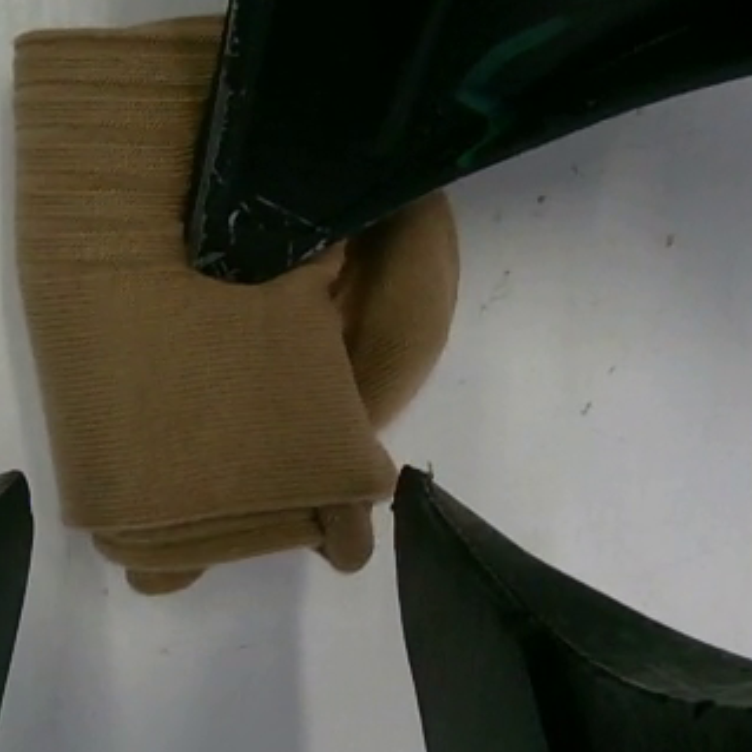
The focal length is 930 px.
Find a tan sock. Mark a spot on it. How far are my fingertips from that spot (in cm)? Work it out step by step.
Where the fingertips would meet: at (207, 495), depth ≈ 14.9 cm
Tan sock: at (213, 409), depth ≈ 14.8 cm
Forward = object depth - fingertip depth = 14.8 - 14.9 = -0.1 cm
Right of the fingertips ≈ 0.1 cm
Down from the fingertips ≈ -1.4 cm
Distance = sqrt(forward^2 + right^2 + down^2) = sqrt((-0.1)^2 + 0.1^2 + (-1.4)^2) = 1.4 cm
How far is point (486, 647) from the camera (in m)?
0.09
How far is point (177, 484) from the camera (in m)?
0.15
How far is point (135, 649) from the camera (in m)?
0.20
